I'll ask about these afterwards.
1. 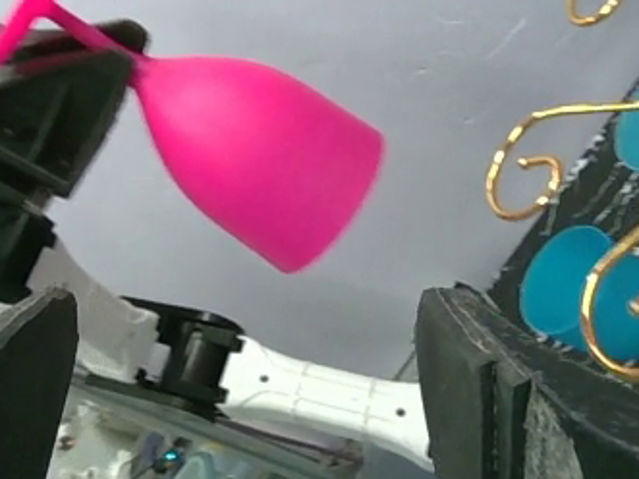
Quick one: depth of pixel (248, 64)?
roughly 340 mm
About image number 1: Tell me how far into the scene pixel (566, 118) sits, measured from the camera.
roughly 869 mm
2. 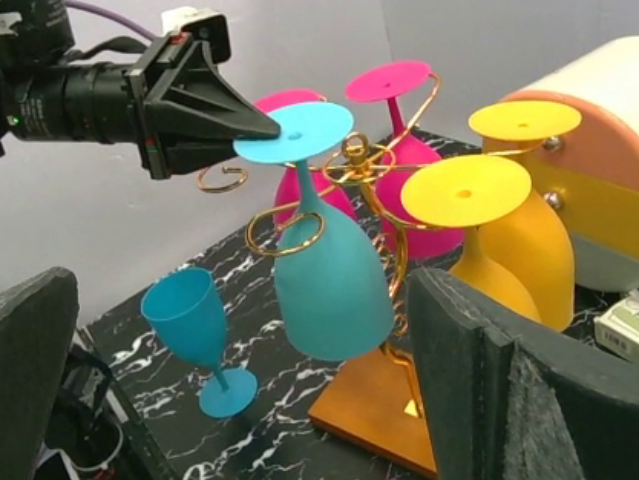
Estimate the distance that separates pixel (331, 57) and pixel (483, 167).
roughly 745 mm
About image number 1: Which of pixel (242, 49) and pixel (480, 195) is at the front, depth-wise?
pixel (242, 49)
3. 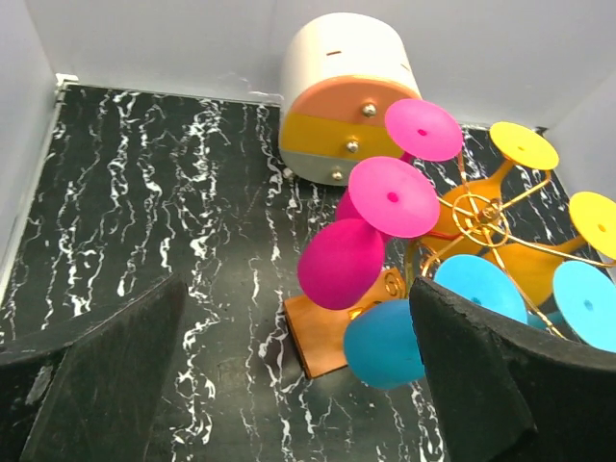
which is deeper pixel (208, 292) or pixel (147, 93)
pixel (147, 93)
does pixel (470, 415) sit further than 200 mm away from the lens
no
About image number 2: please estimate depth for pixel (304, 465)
roughly 636 mm
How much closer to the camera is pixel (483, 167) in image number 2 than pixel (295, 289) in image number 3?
233 mm
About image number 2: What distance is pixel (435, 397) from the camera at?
roughly 129 mm
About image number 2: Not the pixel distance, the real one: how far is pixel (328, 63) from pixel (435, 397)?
roughly 995 mm
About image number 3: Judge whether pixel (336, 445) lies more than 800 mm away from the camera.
no
